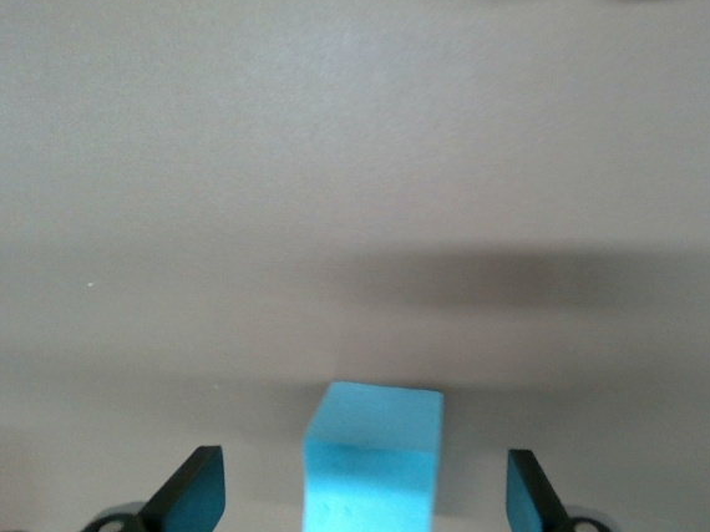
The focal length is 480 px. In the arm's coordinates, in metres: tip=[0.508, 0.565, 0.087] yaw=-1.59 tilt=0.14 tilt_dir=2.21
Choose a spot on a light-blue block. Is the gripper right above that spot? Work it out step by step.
Light-blue block: pixel (371, 439)
Going straight down, the gripper lands at: (398, 362)
Offset right in the image ~ -0.008 m
Offset up in the image ~ -0.019 m
Image right, in the arm's axes = (cos(yaw), sin(yaw)) = (cos(-1.59), sin(-1.59)) = (-0.019, -1.000)
Image up, in the arm's axes = (-sin(yaw), cos(yaw)) = (1.000, -0.019)
Move = offset right * image right + offset up * image up = -0.008 * (-0.019, -1.000) + (-0.019) * (1.000, -0.019) = (-0.019, 0.008) m
New position = tip + move = (0.508, 0.565) + (-0.019, 0.008) = (0.489, 0.573) m
Length of the move = sqrt((-0.019)**2 + 0.008**2) = 0.021 m
Lined up (within 0.02 m)? 0.021 >= 0.02, so no
